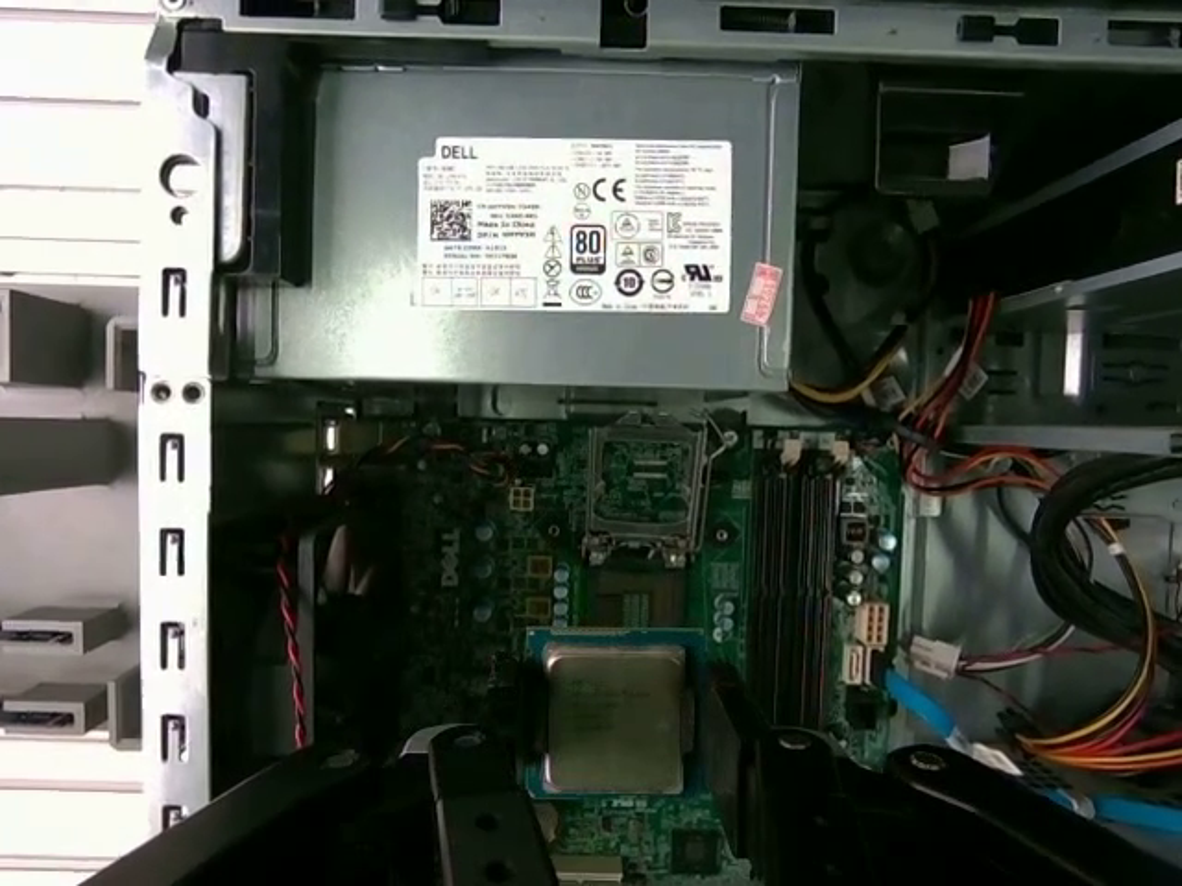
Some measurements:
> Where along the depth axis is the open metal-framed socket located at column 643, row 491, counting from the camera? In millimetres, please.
326 mm
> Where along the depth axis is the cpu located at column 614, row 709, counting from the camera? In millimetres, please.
155 mm
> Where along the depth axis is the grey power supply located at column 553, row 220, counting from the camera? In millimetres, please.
181 mm
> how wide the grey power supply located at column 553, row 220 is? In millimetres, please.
77 mm
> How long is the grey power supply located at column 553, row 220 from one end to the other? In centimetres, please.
12 cm
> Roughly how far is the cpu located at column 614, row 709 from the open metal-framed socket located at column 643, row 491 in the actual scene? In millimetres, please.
176 mm
